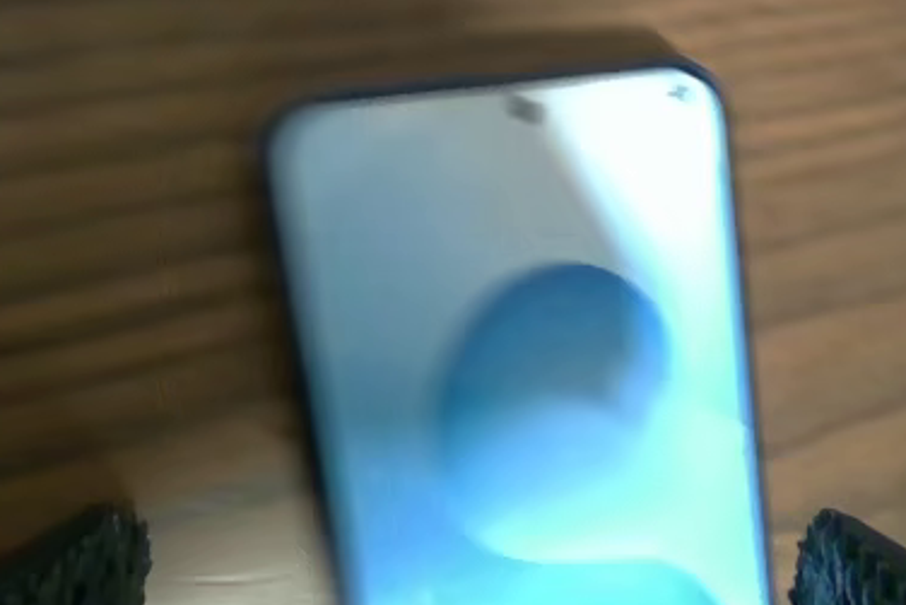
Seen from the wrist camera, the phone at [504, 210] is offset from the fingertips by 0.6 centimetres right.
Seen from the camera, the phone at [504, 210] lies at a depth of 11.1 centimetres.
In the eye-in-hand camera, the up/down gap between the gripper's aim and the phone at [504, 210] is 3.1 centimetres up.
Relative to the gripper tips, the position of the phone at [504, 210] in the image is higher.
